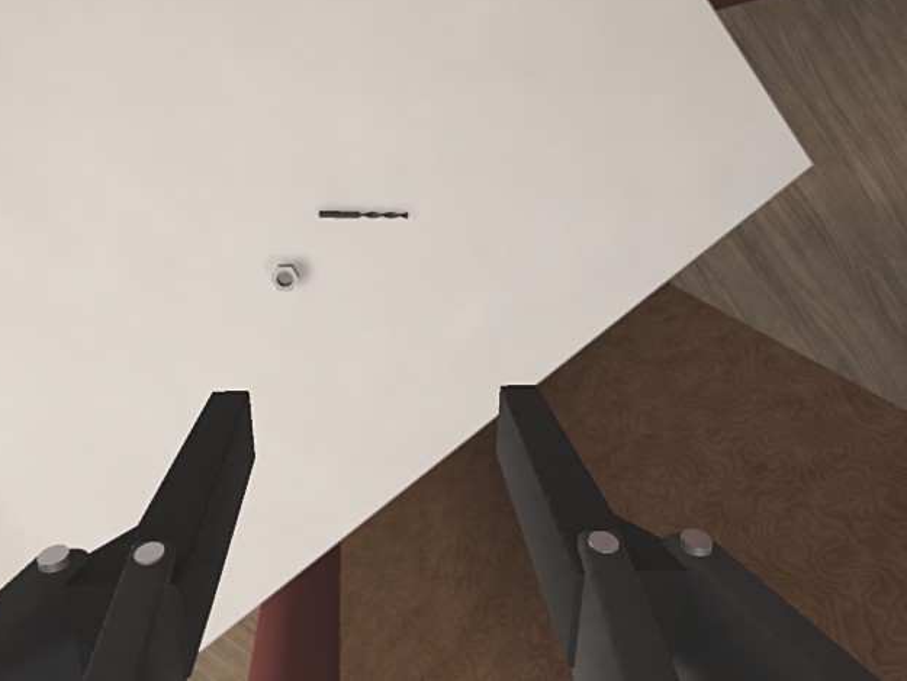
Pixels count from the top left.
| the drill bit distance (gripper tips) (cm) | 26.3 |
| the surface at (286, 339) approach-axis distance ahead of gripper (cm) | 26.0 |
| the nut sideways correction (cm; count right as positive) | -5.7 |
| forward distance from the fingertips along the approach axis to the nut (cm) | 25.8 |
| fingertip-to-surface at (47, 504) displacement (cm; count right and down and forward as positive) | (-23.4, 21.2, 24.6) |
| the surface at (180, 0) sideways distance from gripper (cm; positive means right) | -11.1 |
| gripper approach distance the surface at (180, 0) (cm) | 27.1 |
